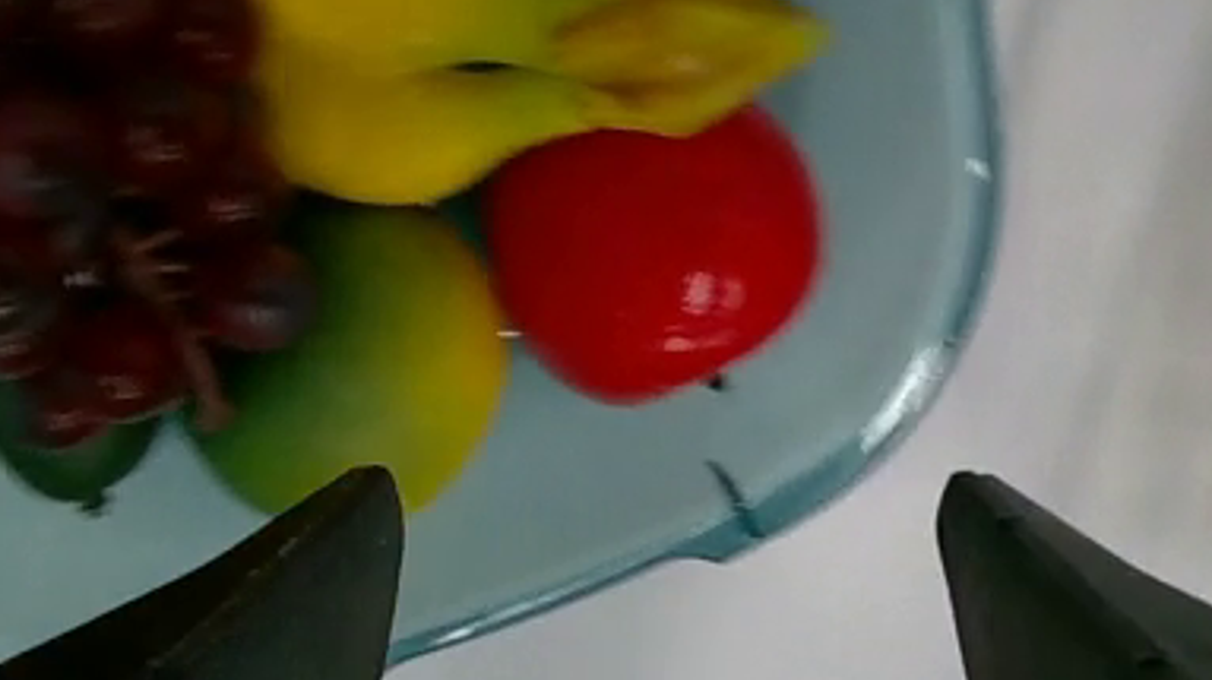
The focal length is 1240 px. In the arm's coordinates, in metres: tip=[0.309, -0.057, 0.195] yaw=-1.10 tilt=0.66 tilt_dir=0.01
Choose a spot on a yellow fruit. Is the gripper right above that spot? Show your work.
Yellow fruit: pixel (390, 384)
Going straight down, the gripper lands at: (484, 271)
Gap right in the picture ≈ -0.023 m
Gap up in the picture ≈ -0.019 m
Picture right, in the arm's axes = (cos(yaw), sin(yaw)) = (cos(-1.10), sin(-1.10)) = (0.454, -0.891)
Picture up, in the arm's axes = (-sin(yaw), cos(yaw)) = (0.891, 0.454)
Move = gap right * picture right + gap up * picture up = -0.023 * (0.454, -0.891) + (-0.019) * (0.891, 0.454) = (-0.027, 0.012) m
New position = tip + move = (0.309, -0.057) + (-0.027, 0.012) = (0.282, -0.045) m
Distance to move = sqrt((-0.027)^2 + 0.012^2) = 0.030 m
Lined up (within 0.02 m)? 0.030 >= 0.02, so no
